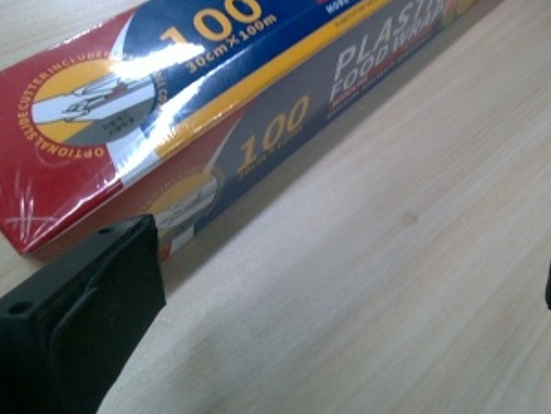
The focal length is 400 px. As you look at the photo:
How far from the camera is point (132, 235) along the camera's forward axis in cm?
8.1

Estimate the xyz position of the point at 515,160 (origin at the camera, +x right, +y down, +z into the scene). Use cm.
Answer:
(11.2, -2.2, 17.5)

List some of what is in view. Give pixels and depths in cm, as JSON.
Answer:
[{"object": "box", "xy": [202, 99], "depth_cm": 11.1}]

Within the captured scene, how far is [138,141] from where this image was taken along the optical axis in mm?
105

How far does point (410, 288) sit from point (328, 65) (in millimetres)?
87

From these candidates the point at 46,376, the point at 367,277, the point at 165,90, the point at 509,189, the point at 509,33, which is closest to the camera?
the point at 46,376

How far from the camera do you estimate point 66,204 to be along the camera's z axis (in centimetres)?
9.8

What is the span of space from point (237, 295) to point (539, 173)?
0.147 meters

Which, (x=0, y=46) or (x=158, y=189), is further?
(x=0, y=46)

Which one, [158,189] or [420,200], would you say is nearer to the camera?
[158,189]

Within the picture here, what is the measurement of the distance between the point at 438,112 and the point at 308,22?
3.58 inches

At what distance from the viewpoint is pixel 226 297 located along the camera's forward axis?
0.142m

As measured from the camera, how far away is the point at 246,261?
0.148 m

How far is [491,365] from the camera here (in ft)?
0.442

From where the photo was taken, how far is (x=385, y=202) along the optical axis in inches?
6.35

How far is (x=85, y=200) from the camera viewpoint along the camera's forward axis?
0.098 meters

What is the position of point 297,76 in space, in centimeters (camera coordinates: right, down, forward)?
(0.7, -4.2, 12.6)

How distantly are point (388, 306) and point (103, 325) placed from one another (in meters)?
0.102
